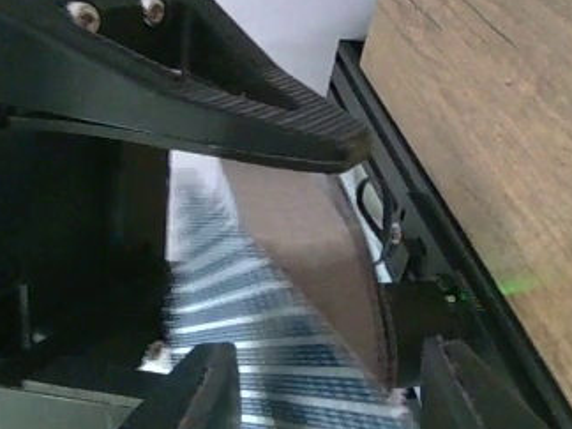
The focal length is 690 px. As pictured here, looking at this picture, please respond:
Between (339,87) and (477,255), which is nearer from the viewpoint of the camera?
(477,255)

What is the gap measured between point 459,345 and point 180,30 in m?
0.11

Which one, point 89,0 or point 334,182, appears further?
point 89,0

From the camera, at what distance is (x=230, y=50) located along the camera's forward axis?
0.15 m

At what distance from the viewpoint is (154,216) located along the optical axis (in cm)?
19.2

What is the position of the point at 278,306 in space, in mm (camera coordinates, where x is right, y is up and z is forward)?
(-1, -13, 104)

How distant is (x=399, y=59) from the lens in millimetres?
508

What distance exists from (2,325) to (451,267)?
1.018ft

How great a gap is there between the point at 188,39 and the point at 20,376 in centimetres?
8.6

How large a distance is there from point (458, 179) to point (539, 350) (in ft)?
0.39

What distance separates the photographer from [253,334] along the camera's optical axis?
0.368ft

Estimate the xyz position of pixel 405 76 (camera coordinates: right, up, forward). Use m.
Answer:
(0.088, 0.102, 0.499)

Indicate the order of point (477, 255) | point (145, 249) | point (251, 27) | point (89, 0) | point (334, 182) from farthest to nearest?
point (251, 27) > point (477, 255) > point (145, 249) > point (89, 0) > point (334, 182)

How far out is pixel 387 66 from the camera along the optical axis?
0.53 meters

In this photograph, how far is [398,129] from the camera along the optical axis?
20.65 inches

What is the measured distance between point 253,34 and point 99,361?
1.598 feet

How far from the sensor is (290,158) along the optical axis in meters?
0.12

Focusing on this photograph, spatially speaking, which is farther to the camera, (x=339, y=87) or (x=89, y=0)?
(x=339, y=87)

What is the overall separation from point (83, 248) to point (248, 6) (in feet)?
1.51

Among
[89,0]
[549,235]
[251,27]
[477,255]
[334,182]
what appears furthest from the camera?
[251,27]

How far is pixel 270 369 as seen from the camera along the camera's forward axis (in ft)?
0.36

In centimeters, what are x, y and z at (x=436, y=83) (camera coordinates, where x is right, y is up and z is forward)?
(10.2, 8.8, 45.5)

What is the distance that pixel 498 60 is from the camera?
1.253 feet
